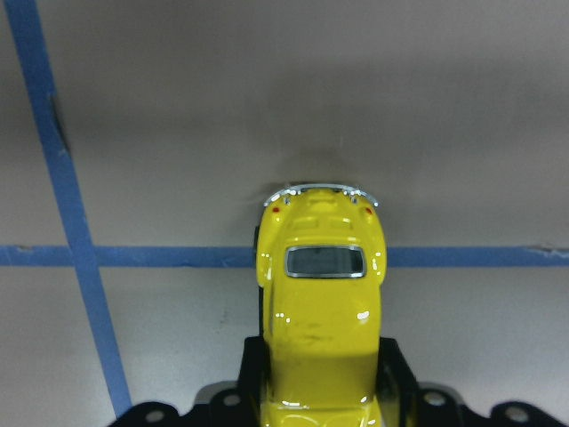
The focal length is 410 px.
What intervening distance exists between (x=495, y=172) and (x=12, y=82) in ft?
0.575

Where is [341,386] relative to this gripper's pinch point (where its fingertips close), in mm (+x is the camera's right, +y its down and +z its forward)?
(5, -4, -31)

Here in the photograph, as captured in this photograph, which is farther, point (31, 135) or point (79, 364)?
point (79, 364)

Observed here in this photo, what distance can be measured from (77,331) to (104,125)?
0.101 m

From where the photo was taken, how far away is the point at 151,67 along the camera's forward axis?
0.452ft

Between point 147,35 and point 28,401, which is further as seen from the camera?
point 28,401

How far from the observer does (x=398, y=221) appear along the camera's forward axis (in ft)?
0.540

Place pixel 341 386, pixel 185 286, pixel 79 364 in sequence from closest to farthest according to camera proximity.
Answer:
pixel 341 386 < pixel 185 286 < pixel 79 364

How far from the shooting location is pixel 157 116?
145 millimetres

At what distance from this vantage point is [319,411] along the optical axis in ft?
0.350

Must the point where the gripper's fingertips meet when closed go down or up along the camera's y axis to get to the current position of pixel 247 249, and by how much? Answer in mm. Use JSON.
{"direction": "up", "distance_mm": 43}

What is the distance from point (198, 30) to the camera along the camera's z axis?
5.23 inches

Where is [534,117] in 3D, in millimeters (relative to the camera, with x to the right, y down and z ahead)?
(88, -35, 146)

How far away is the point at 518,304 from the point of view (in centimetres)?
18.4

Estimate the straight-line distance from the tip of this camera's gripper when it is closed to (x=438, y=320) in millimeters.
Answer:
64

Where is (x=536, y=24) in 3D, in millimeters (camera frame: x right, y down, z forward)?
(81, -62, 133)

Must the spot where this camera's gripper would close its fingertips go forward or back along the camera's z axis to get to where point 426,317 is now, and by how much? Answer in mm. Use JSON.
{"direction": "forward", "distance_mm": 27}

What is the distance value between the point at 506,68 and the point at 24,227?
0.189 metres

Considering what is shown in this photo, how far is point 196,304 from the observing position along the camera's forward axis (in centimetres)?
18.3

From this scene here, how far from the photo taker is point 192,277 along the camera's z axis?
0.176 metres

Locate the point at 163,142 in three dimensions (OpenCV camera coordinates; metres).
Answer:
(-0.045, -0.026, 0.150)

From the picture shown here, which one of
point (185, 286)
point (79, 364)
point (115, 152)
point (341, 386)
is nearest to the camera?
point (341, 386)

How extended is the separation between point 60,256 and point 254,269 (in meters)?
0.081

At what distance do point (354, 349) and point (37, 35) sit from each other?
0.143 metres

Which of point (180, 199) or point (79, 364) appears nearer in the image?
point (180, 199)

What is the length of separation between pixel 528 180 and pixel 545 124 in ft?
0.071

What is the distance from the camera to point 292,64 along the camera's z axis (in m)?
0.137
